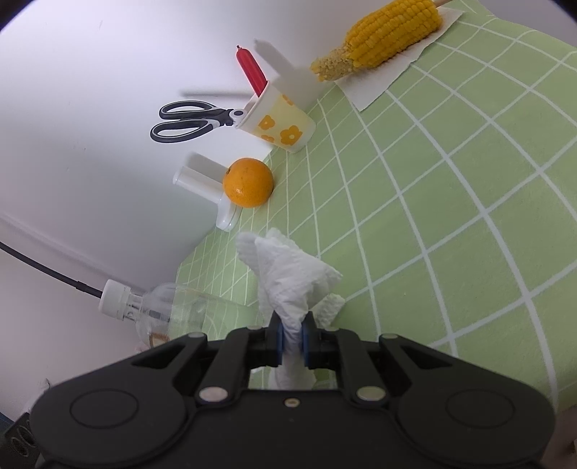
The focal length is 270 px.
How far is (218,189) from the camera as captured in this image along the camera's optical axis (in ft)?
1.31

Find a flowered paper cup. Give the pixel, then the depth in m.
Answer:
(277, 120), 0.269 m

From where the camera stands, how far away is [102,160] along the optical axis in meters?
0.37

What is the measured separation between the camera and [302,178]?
10.68 inches

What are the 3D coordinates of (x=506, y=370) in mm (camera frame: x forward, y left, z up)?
(71, -81, -46)

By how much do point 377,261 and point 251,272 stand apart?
0.546ft

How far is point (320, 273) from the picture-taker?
0.414ft

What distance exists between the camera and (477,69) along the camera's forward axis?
0.398 ft

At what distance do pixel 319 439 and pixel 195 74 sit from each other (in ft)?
1.28

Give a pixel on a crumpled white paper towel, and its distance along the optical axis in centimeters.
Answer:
(289, 274), 12.6 centimeters

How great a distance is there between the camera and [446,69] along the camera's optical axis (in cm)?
14.6

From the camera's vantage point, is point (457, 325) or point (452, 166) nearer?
point (457, 325)

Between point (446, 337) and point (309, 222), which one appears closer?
point (446, 337)

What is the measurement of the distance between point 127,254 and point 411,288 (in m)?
0.66

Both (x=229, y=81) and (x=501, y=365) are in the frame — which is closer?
(x=501, y=365)

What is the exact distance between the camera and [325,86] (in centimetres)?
31.2

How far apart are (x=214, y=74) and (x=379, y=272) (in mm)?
324

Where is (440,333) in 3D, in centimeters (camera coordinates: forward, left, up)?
(10.3, -6.5, -3.7)

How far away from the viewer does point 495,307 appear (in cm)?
8.5
